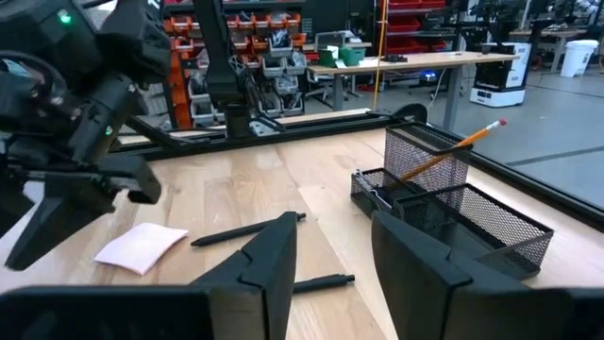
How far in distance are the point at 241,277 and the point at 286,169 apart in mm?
481

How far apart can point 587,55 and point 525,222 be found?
6.53 metres

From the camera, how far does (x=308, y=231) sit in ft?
1.23

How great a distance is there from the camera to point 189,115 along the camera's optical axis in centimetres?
233.9

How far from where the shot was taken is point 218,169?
55.3cm

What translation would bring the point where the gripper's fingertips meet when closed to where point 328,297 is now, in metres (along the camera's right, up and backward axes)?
(0.013, -0.098, -0.174)

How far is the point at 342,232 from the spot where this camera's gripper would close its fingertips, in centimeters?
27.1

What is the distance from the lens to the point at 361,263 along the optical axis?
0.32 m

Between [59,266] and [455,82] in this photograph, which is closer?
[59,266]

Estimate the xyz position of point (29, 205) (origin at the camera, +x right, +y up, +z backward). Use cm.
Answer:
(-25.0, -3.1, -27.6)

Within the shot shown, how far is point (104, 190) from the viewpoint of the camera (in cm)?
26.1

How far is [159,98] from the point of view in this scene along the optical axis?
255.2 cm

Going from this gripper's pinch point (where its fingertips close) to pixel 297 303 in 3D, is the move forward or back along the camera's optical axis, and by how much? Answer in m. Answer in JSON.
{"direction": "forward", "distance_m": 0.170}

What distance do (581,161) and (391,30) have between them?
9.632ft

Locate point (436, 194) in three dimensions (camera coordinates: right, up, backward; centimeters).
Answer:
(15.2, -2.5, -34.9)

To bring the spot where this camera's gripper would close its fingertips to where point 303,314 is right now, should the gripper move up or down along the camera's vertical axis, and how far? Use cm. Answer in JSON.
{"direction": "down", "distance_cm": 10.7}

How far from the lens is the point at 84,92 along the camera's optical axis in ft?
0.95

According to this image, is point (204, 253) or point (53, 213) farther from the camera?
point (204, 253)

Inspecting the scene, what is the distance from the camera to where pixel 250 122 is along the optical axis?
648mm

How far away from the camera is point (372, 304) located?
0.27 metres

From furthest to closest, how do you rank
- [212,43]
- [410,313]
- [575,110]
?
[575,110], [212,43], [410,313]

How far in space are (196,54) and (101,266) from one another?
6.968 ft

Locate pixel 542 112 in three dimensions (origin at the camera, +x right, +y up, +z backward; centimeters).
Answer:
(282.0, 69.6, -357.3)

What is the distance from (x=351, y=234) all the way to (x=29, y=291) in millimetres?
349

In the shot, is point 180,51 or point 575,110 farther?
point 575,110

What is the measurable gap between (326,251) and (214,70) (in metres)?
0.41

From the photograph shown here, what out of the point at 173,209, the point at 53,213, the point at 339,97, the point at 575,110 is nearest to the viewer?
the point at 53,213
